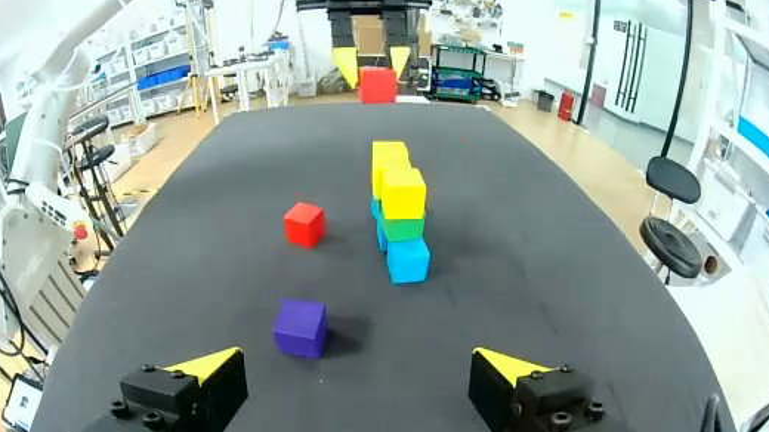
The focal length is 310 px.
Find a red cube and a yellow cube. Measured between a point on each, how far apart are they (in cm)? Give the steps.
Red cube: at (305, 221), depth ≈ 29.0 cm
Yellow cube: at (404, 187), depth ≈ 22.6 cm
Difference in the image plane ≈ 8.8 cm
Depth difference = 29.0 - 22.6 = 6.4 cm
Total distance = sqrt(difference in the image plane^2 + depth difference^2) = sqrt(8.8^2 + 6.4^2) = 10.9 cm
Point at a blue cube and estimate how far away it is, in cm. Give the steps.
Position in the image: (410, 255)
Edge pixels: (406, 240), (411, 281)
Span in pixels = sqrt((411 - 406)^2 + (281 - 240)^2) = 41 px
Physical span ≈ 3.6 cm
Depth = focal length * physical span / span in pixels = 310 * 3.6 / 41 = 27.2 cm
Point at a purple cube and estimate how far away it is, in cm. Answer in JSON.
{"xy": [302, 320], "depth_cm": 20.3}
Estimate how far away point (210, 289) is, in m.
0.259
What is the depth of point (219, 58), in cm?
337.1
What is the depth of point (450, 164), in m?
0.457
